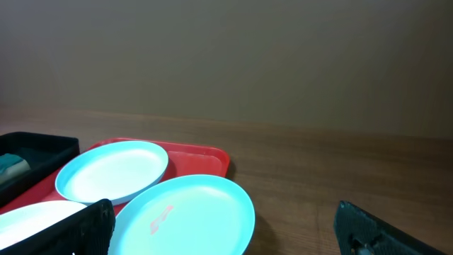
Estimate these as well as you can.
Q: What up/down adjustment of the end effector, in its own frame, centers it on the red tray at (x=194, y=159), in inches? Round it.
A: Go 7 inches down.
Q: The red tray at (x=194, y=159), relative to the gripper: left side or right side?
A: Left, judging by the image.
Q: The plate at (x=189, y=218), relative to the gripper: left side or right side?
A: Left, judging by the image.
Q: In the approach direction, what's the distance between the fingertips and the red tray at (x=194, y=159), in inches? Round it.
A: Something like 13 inches.
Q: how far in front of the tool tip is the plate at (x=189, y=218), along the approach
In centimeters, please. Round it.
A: That'd be 16 centimeters.
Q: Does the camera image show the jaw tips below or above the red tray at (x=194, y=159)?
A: In the camera image, the jaw tips are below the red tray at (x=194, y=159).
